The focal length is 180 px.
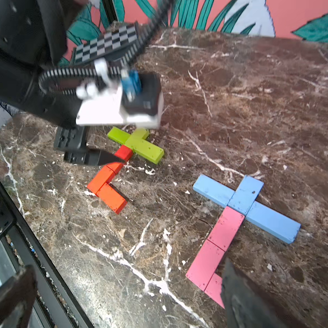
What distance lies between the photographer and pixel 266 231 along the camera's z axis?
0.306 metres

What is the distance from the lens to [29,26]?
112 mm

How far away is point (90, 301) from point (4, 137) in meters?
0.548

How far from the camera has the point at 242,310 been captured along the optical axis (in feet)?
0.281

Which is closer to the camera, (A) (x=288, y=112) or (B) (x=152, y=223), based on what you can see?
(B) (x=152, y=223)

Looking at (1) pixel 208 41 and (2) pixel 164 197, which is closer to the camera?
(2) pixel 164 197

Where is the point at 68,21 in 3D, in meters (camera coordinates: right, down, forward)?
(-0.069, -0.096, 0.124)

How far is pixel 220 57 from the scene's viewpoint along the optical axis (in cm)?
53.3

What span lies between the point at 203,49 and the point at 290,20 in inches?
7.89

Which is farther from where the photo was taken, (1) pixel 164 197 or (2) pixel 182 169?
(2) pixel 182 169

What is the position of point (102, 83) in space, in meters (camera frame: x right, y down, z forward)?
(-0.058, -0.070, 0.166)

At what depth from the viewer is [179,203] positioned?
1.136ft

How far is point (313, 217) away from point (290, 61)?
13.43 inches

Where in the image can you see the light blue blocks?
[245,196]

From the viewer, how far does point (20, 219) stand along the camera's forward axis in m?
0.364

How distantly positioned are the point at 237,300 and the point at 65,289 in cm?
32.2

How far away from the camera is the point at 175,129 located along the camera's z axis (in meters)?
0.432

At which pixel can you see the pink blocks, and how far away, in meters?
(226, 230), 0.303 meters

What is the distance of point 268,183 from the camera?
1.144 feet
